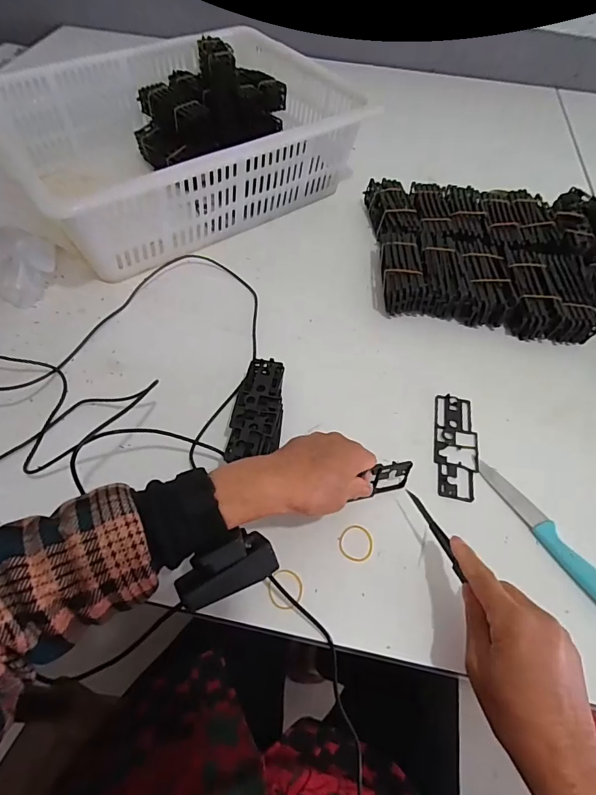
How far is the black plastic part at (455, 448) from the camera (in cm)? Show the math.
Opposite edges: (456, 397), (455, 500)
Actual span: about 10.8 cm
Apparent span = sqrt((456 - 455)^2 + (500 - 397)^2) = 103 px
Focal length: about 430 px
Depth = focal length * actual span / apparent span = 430 * 10.8 / 103 = 45.1 cm
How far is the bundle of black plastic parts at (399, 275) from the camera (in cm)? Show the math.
Opposite edges: (398, 234), (407, 315)
Actual span: about 10.9 cm
Apparent span = sqrt((407 - 398)^2 + (315 - 234)^2) = 81 px
Depth = focal length * actual span / apparent span = 430 * 10.9 / 81 = 57.9 cm
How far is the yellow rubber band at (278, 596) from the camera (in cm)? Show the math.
Opposite edges: (284, 568), (284, 610)
Actual span: about 3.6 cm
Apparent span = 610 - 568 = 42 px
Depth = focal length * actual span / apparent span = 430 * 3.6 / 42 = 36.9 cm
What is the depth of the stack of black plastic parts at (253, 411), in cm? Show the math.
Opposite edges: (265, 359), (247, 457)
Actual span: about 10.4 cm
Apparent span = sqrt((265 - 247)^2 + (457 - 359)^2) = 100 px
Depth = focal length * actual span / apparent span = 430 * 10.4 / 100 = 44.7 cm
